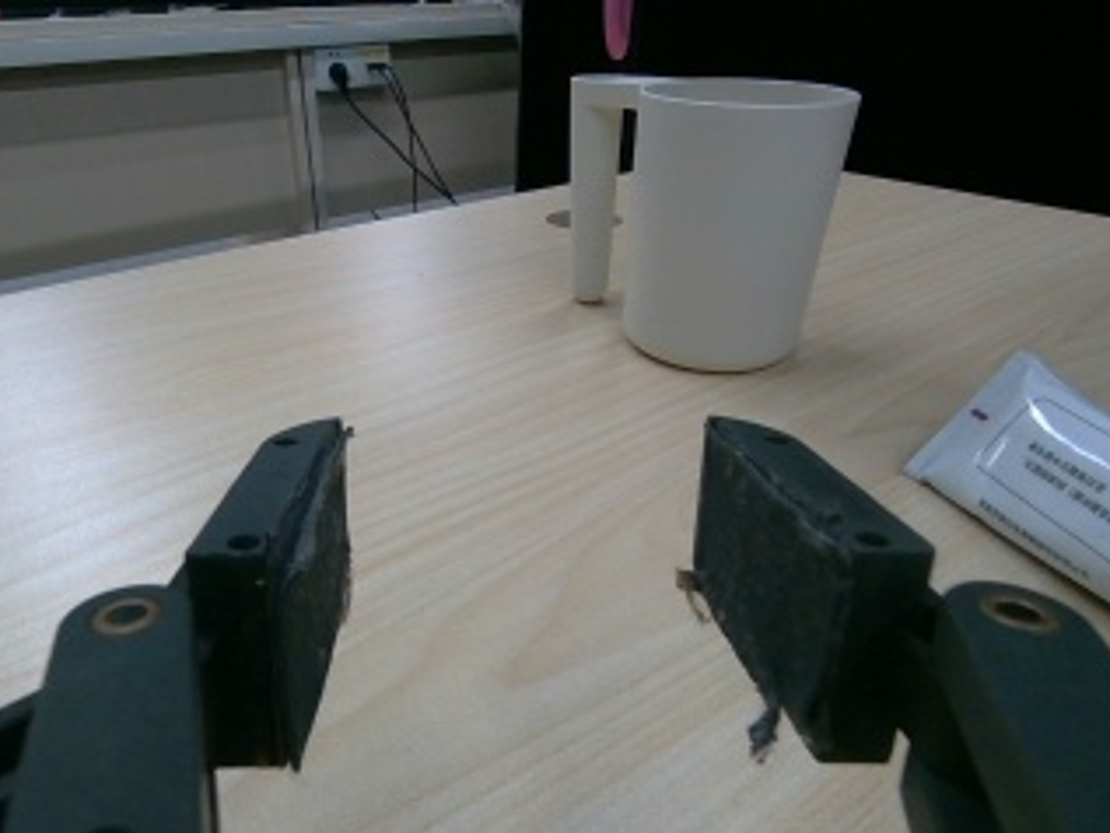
the cup width (real) - 0.11 m
the cup observed depth - 0.26 m
the cup @ column 730, row 218 to the white toothpaste tube @ column 1090, row 491 dist - 0.13 m
